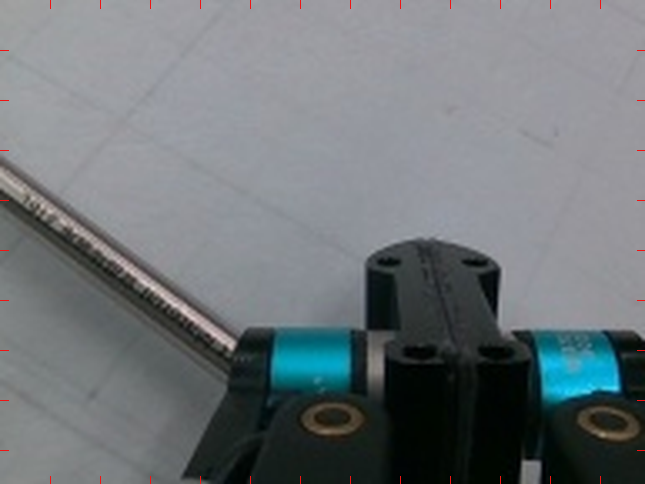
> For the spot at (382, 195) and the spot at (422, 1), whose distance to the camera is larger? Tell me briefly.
It's the spot at (422, 1).
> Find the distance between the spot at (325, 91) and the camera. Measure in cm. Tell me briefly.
Approximately 13.1 cm.
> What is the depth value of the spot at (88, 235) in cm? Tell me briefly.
Around 11.1 cm.
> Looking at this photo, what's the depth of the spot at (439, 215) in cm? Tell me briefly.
I'd estimate 12.2 cm.
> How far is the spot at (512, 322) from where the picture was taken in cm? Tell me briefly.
11.3 cm.
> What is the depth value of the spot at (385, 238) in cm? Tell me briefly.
11.9 cm or so.
